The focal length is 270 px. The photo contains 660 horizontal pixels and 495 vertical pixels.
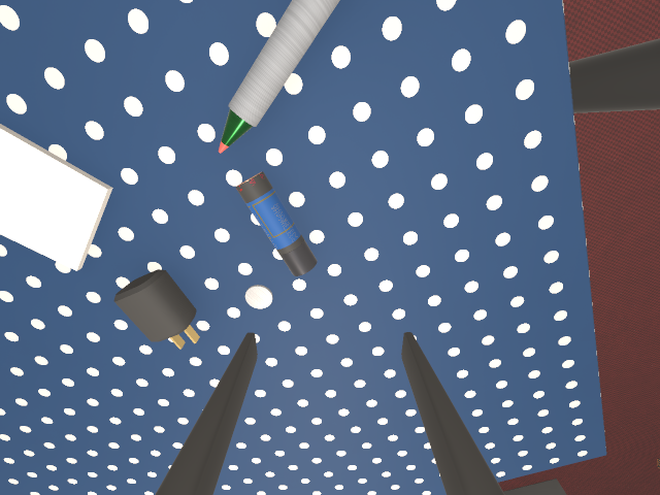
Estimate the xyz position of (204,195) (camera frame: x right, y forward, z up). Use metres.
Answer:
(-0.078, 0.170, 0.032)

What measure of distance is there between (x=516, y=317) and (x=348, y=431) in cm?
18.5

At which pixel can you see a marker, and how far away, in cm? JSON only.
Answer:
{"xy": [274, 65], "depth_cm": 12.9}

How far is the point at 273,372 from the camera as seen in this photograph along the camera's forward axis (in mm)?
232

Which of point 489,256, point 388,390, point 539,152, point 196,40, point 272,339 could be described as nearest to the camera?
point 196,40

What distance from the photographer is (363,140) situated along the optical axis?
158 millimetres

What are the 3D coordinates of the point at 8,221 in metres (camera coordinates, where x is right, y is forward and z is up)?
(-0.200, 0.171, 0.016)

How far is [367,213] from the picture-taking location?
0.576 ft

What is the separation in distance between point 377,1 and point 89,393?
35.6 cm

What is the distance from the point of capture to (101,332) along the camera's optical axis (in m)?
0.213

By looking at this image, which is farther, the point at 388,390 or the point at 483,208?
the point at 388,390

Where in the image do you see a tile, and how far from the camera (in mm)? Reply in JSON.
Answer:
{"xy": [47, 201], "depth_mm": 166}

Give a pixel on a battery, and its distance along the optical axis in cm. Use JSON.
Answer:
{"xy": [277, 224], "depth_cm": 15.9}

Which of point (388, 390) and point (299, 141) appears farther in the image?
point (388, 390)

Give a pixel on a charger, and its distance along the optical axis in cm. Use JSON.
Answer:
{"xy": [158, 307], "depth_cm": 17.3}

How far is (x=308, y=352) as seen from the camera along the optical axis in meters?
0.223

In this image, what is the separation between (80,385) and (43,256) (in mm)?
125

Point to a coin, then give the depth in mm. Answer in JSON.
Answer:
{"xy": [259, 296], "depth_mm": 198}

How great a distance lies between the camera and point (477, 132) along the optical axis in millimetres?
157

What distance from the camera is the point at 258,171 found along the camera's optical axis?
16.4cm

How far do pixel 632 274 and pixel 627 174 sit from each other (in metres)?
0.490

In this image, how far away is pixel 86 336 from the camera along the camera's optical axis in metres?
0.214
